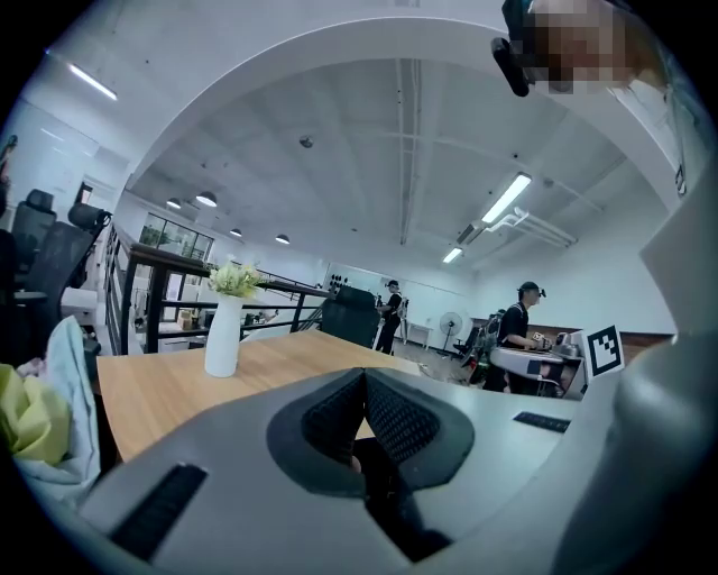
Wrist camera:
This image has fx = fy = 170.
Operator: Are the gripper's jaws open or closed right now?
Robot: They look closed at the tips
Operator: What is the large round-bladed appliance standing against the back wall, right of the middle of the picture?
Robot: A standing fan
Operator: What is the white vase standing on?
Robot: A wooden table
Operator: I need to know: is the surface at (214,289) nearer the camera than the surface at (445,362) is?
Robot: Yes
